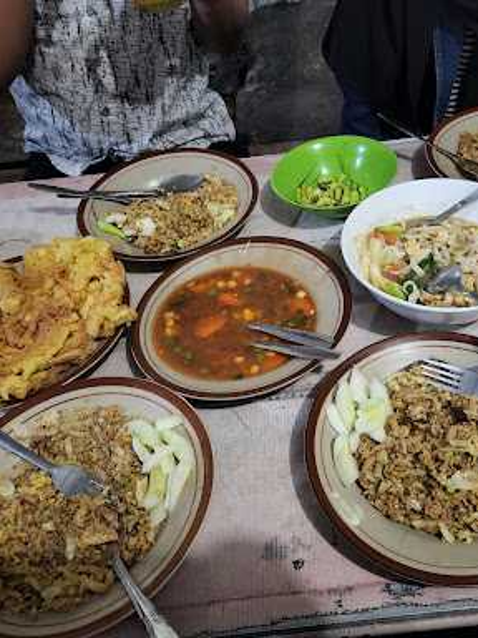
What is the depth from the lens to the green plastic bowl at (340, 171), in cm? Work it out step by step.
Edge pixels: (269, 176), (395, 176)
Actual span across the line of sight ≈ 16.7 cm
Span in the image = 395 - 269 = 126 px
Focal length ≈ 550 px
Distance from the camera = focal length * actual span / span in the image = 550 * 16.7 / 126 = 72.9 cm
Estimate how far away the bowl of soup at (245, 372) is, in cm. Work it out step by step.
Edge pixels: (134, 320), (350, 320)
Actual span across the line of sight ≈ 22.5 cm
Span in the image = 350 - 134 = 216 px
Distance from the camera = focal length * actual span / span in the image = 550 * 22.5 / 216 = 57.3 cm
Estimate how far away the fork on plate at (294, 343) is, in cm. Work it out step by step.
Edge pixels: (255, 342), (337, 357)
Actual span across the line of sight ≈ 8.0 cm
Span in the image = sqrt((337 - 255)^2 + (357 - 342)^2) = 83 px
Distance from the camera = focal length * actual span / span in the image = 550 * 8.0 / 83 = 53.0 cm
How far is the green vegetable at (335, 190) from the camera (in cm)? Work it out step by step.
Edge pixels: (296, 198), (366, 193)
Actual span across the line of sight ≈ 8.8 cm
Span in the image = sqrt((366 - 296)^2 + (198 - 193)^2) = 70 px
Distance from the camera = focal length * actual span / span in the image = 550 * 8.8 / 70 = 69.1 cm
